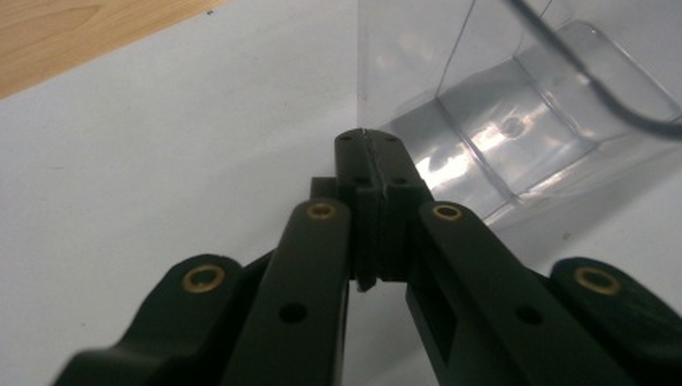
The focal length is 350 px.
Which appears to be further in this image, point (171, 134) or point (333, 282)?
point (171, 134)

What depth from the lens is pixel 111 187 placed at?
14.5 cm

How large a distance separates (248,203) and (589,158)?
5.51 inches

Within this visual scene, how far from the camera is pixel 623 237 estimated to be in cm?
13.1

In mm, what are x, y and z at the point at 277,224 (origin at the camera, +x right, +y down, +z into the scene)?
(-25, 12, 137)

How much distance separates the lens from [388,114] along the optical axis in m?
0.152

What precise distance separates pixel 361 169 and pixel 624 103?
0.131m

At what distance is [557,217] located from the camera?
13.4 centimetres

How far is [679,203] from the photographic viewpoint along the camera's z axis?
0.134 meters

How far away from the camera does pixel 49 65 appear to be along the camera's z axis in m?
0.190

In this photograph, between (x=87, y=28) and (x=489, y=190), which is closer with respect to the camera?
(x=489, y=190)

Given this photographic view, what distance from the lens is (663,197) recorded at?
135 millimetres

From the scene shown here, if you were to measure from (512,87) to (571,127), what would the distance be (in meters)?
0.030

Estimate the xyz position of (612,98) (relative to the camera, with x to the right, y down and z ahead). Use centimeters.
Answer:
(11.7, -4.1, 15.0)

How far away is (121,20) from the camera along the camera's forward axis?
0.198m

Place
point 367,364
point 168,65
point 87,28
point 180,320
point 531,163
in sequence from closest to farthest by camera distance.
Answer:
point 180,320 → point 367,364 → point 531,163 → point 168,65 → point 87,28

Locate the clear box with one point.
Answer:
[515, 137]

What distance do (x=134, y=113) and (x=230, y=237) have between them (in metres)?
0.075
